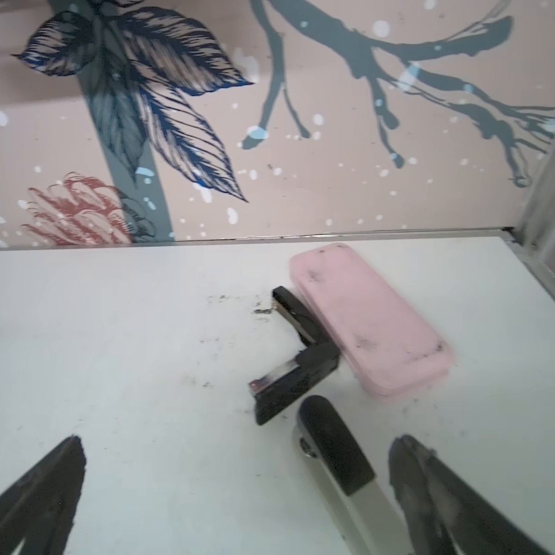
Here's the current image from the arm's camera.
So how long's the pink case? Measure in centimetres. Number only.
19.3
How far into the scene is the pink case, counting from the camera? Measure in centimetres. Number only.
30.0
